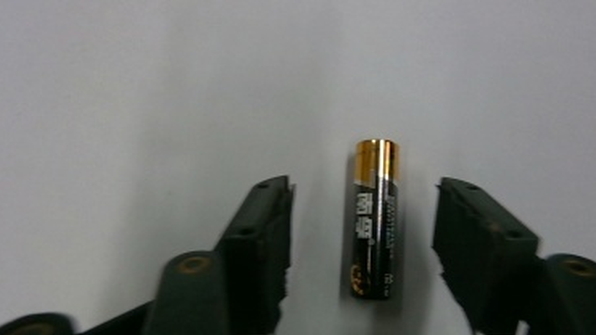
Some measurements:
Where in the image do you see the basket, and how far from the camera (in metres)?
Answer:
This photo doesn't show any basket.
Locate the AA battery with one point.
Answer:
column 374, row 219
